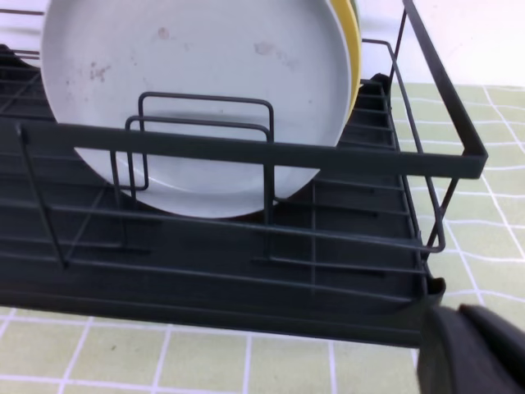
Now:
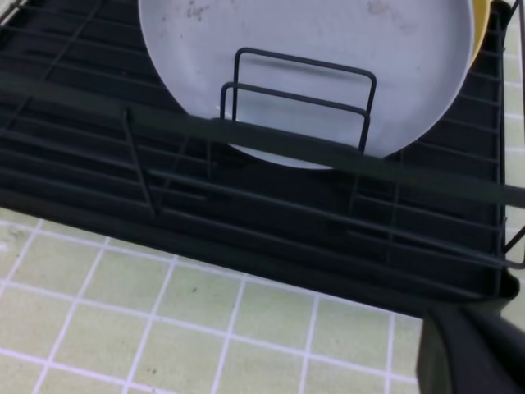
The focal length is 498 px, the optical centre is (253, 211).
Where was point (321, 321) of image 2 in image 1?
[256, 360]
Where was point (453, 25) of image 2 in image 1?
[329, 55]
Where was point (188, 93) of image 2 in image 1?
[95, 155]
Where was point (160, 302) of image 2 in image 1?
[73, 365]
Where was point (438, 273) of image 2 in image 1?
[367, 293]
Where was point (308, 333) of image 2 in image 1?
[244, 374]
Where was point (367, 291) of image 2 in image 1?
[301, 321]
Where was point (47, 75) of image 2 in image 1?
out of view
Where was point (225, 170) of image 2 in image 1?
[142, 228]
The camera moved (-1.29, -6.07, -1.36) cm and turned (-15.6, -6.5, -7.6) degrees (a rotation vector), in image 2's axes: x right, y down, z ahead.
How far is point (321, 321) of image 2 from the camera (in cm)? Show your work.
In image 1: (256, 360)
Lens distortion: small
With the camera's turn undone = (256, 360) rotated by (15.6, 6.5, 7.6) degrees = (301, 224)
Disparity in y = 224 − 321 = -97 px
Pixels from centre = 224 − 211 = 13 px
Depth = (focal length × move down − pixels from centre × move ahead) ÷ disparity = (498 × (-6.07) − 13 × (-1.36)) ÷ (-97) = (-3022.86 − (-17.68)) ÷ (-97) = -3005.18 ÷ (-97) = 31.0 cm
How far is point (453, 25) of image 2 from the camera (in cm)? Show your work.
In image 1: (329, 55)
Lens distortion: small
With the camera's turn undone = (329, 55) rotated by (15.6, 6.5, 7.6) degrees = (437, -101)
Disparity in y = -101 − 25 = -126 px
Pixels from centre = -101 − 211 = -312 px
Depth = (focal length × move down − pixels from centre × move ahead) ÷ disparity = (498 × (-6.07) − (-312) × (-1.36)) ÷ (-126) = (-3022.86 − 424.32) ÷ (-126) = -3447.18 ÷ (-126) = 27.4 cm
